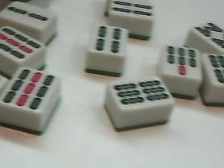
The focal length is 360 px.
I'd like the distance from the camera to the mahjong tile at (139, 103).
A) 255 mm
B) 136 mm
C) 72 mm
D) 480 mm
Answer:
A) 255 mm
Width of the mahjong tile at (139, 103) please.
A) 35 mm
B) 49 mm
C) 100 mm
D) 70 mm
Answer:
B) 49 mm
